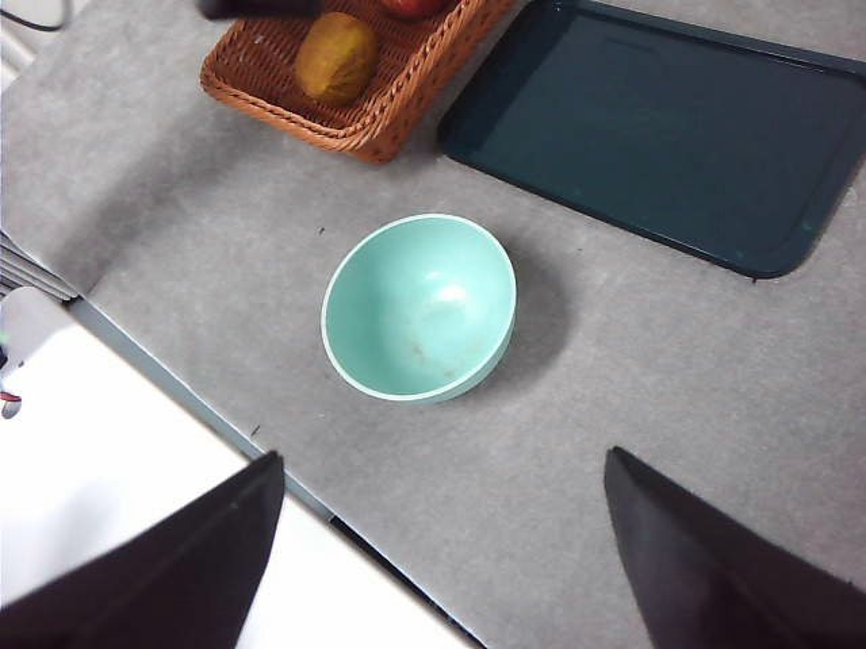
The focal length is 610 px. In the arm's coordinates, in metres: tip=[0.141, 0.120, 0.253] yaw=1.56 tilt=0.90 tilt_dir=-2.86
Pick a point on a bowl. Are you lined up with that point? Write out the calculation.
Bowl: pixel (420, 307)
Going straight down, the gripper lands at: (590, 576)
Gap right in the image ≈ -0.096 m
Gap up in the image ≈ 0.170 m
Image right, in the arm's axes = (cos(yaw), sin(yaw)) = (cos(1.56), sin(1.56)) = (0.011, 1.000)
Image up, in the arm's axes = (-sin(yaw), cos(yaw)) = (-1.000, 0.011)
Move = gap right × image right + gap up × image up = -0.096 × (0.011, 1.000) + 0.170 × (-1.000, 0.011) = (-0.171, -0.094) m
Goal = tip + move = (0.141, 0.120) + (-0.171, -0.094) = (-0.030, 0.026) m
Distance to move = √((-0.171)² + (-0.094)²) = 0.195 m
Lined up (within 0.02 m)? 0.195 ≥ 0.02, so no
